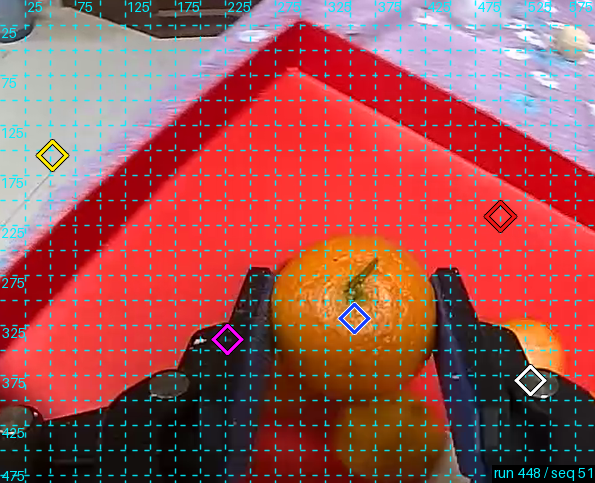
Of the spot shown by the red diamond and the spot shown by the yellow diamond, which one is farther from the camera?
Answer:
the spot shown by the yellow diamond
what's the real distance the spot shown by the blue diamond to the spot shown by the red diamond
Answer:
17.9 cm
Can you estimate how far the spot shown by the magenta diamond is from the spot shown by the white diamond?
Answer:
5.4 cm
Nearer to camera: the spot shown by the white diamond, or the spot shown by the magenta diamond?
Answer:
the spot shown by the white diamond
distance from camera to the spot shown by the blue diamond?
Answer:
10.0 cm
